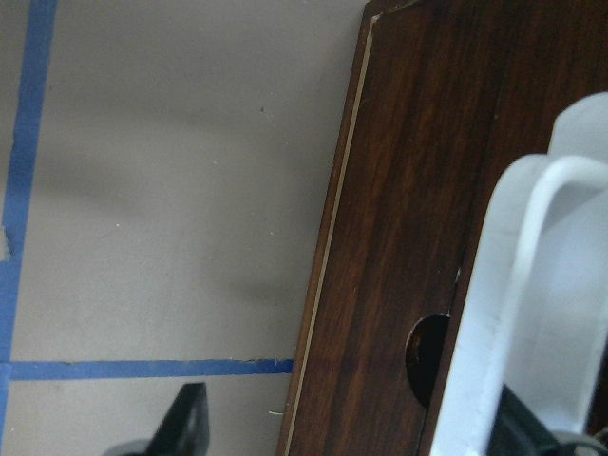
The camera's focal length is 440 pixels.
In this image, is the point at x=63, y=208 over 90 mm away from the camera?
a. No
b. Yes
b.

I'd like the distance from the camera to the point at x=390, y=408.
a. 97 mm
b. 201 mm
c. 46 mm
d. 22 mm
b.

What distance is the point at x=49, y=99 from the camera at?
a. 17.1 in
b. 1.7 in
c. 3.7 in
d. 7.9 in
d.

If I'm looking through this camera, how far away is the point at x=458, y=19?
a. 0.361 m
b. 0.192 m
b.

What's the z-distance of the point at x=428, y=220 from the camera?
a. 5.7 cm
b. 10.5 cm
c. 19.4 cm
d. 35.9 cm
c.

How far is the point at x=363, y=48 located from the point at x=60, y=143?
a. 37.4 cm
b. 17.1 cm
b.

